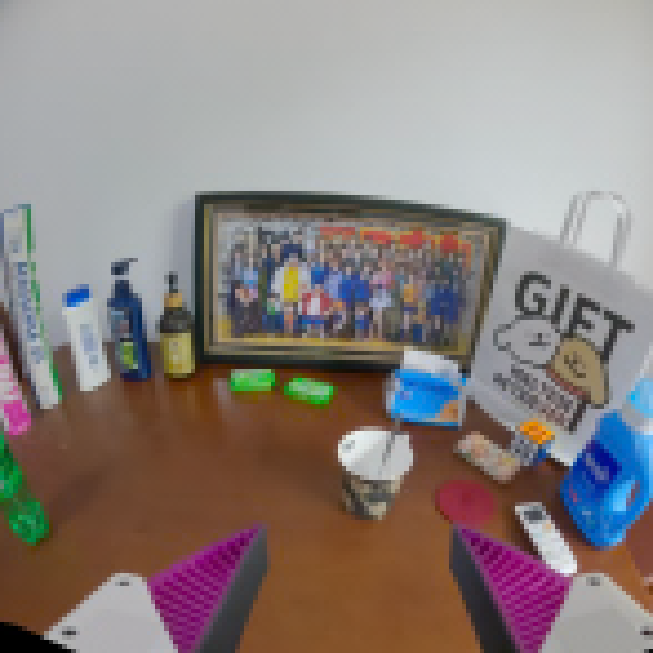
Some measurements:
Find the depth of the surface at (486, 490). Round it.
Looks like 20 in.
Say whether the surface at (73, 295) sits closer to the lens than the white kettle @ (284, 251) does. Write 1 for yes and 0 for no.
I can't see the white kettle here.
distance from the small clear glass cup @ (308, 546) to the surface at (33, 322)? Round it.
This photo doesn't show any small clear glass cup.
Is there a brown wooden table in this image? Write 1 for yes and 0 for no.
1
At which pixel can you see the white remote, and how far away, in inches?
(548, 535), 16 in
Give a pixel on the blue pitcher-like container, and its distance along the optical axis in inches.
(615, 468), 15 in
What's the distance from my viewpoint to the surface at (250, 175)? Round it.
Its depth is about 29 in.
